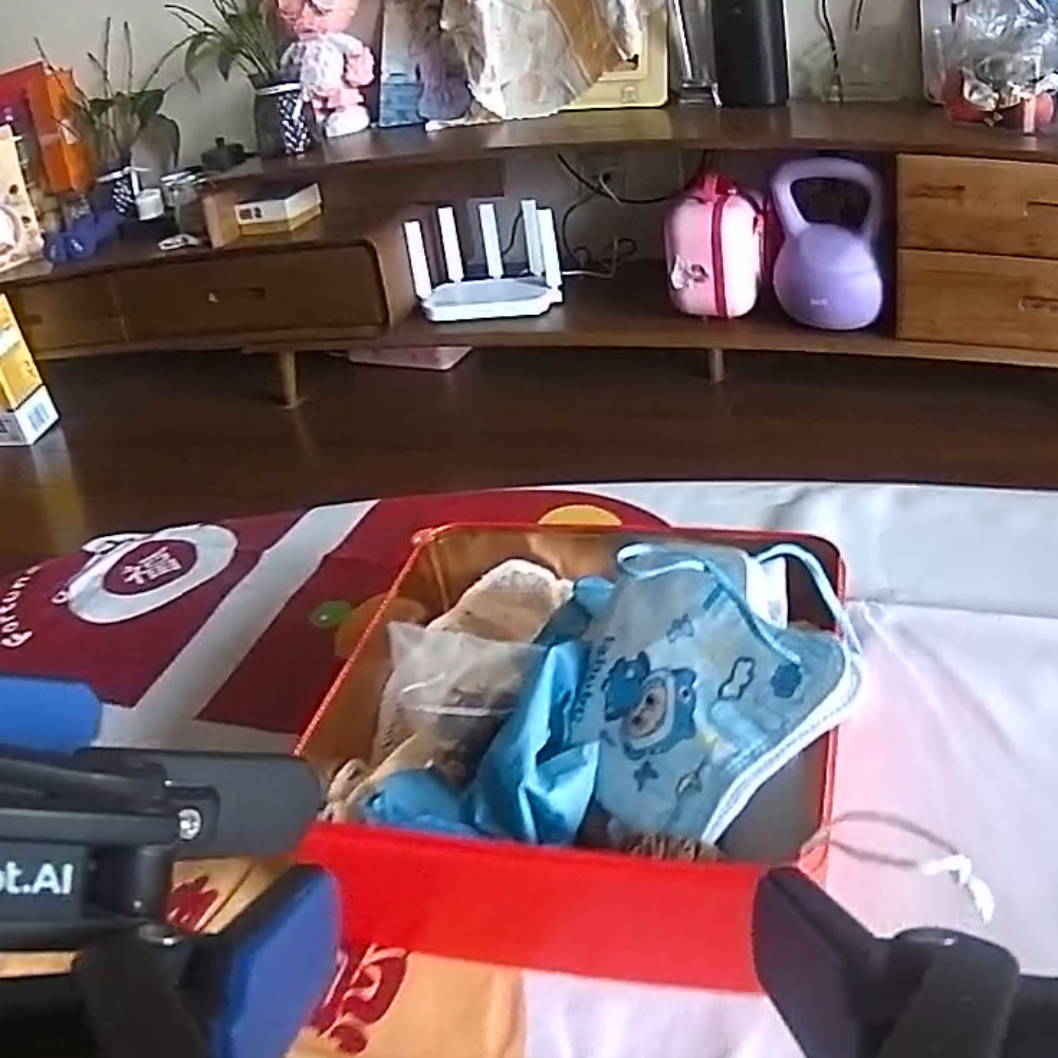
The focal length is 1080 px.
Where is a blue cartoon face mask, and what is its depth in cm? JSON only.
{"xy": [697, 699], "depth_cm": 34.0}
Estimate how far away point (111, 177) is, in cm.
200.9
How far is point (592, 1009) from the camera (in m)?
0.34
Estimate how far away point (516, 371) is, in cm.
193.9
